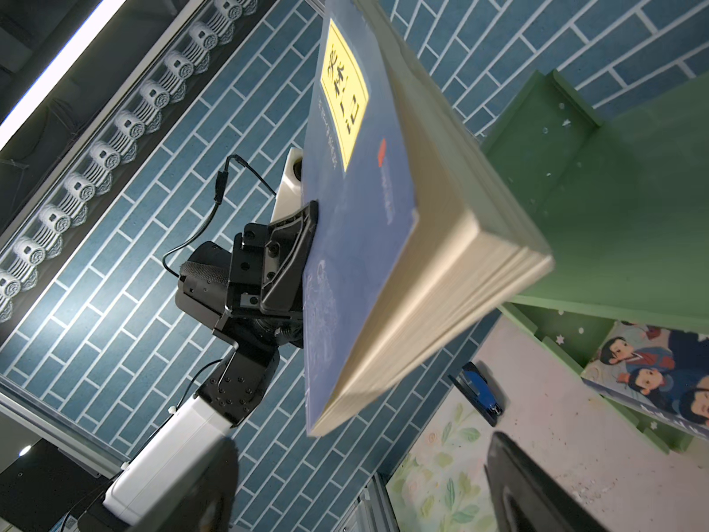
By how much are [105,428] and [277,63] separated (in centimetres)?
84.0

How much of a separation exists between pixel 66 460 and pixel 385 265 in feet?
3.337

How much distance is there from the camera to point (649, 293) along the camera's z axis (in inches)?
5.94

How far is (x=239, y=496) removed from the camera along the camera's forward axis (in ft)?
2.232

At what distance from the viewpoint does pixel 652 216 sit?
0.590ft

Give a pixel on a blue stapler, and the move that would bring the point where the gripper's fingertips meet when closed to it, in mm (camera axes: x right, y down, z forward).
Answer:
(477,391), offset (240, 176, 484)

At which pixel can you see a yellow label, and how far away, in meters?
(345,94), 0.128 meters

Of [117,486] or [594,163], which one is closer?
[594,163]

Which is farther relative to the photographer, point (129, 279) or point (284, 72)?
point (284, 72)

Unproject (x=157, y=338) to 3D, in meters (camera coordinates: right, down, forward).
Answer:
(-0.429, 0.151, 0.654)

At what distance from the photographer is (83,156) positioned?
633 millimetres

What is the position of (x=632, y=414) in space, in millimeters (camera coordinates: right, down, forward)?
(287, 143, 300)

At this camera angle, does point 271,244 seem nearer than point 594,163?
Yes

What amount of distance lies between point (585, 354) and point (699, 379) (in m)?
0.089

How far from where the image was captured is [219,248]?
283 millimetres

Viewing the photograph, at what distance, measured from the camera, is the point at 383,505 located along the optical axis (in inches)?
24.58

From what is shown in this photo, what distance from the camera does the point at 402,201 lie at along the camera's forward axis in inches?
2.63

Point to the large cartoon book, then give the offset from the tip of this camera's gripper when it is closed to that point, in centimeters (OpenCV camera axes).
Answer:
(683, 377), offset (25.0, 2.4, 12.9)

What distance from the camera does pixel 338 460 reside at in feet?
2.324

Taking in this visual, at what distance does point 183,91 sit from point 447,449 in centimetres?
88.4
